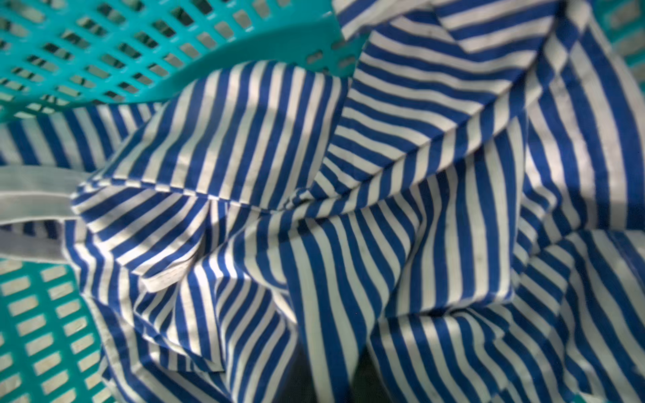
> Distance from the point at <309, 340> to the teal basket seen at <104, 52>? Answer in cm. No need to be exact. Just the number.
15
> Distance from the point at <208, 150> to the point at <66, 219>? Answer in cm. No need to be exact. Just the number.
9
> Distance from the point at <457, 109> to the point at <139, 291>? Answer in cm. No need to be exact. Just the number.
18
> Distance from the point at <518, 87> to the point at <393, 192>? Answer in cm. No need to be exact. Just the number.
5
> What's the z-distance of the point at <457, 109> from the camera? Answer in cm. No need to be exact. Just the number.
9
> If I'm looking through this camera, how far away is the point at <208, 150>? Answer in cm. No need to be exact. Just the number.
11
